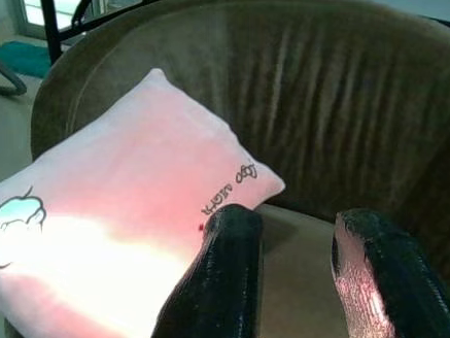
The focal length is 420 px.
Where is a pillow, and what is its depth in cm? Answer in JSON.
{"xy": [78, 244], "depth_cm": 47.0}
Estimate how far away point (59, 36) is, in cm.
109.4
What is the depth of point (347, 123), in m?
0.729
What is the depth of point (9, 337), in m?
0.553
